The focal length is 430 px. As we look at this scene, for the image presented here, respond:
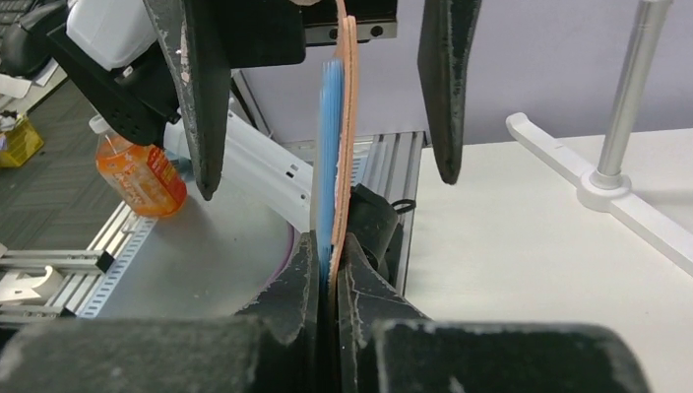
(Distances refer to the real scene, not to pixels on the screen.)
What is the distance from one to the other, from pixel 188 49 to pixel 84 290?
691mm

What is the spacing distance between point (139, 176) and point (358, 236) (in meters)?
0.44

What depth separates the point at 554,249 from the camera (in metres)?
0.52

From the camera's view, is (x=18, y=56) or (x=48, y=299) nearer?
(x=18, y=56)

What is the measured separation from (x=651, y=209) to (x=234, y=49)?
0.52 m

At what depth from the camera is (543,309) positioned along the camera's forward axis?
1.550 feet

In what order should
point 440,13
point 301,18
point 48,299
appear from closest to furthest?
point 440,13
point 301,18
point 48,299

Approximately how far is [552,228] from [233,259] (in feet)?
1.48

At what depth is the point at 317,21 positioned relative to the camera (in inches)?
7.85

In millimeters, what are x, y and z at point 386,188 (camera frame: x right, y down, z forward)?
(62, -13, 671)

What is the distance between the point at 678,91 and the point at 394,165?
0.41 m

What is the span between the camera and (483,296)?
502mm

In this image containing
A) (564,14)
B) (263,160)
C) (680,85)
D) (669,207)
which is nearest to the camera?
(263,160)

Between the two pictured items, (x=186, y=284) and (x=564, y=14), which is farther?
(x=186, y=284)

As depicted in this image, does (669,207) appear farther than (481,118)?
No

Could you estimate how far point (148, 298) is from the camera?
2.092 ft

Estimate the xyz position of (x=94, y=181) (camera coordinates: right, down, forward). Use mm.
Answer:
(-1532, -91, 2536)

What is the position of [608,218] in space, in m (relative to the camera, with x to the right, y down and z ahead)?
(0.324, 0.027, 0.531)

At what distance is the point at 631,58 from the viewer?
1.383 ft

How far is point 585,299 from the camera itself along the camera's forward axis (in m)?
0.47

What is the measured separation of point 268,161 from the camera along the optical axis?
42.8 centimetres

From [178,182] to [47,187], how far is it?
248.3 centimetres

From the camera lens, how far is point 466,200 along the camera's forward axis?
612 millimetres
